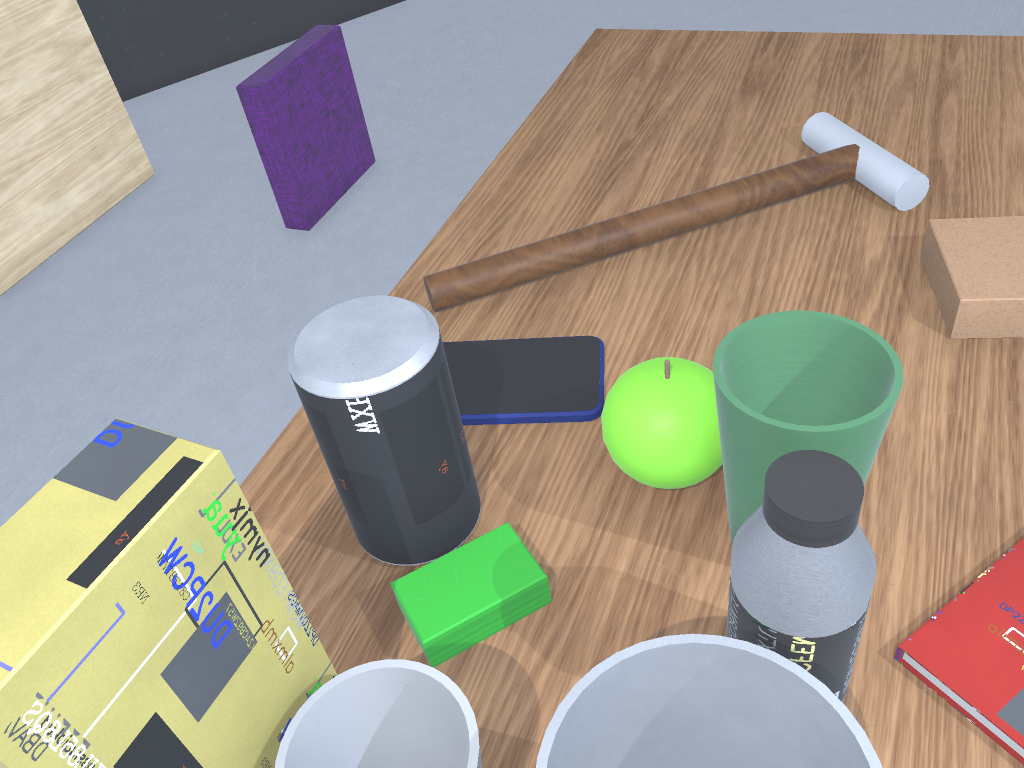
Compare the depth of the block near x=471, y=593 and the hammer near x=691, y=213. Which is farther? hammer
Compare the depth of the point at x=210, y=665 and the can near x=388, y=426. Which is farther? can near x=388, y=426
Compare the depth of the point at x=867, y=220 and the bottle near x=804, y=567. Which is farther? point at x=867, y=220
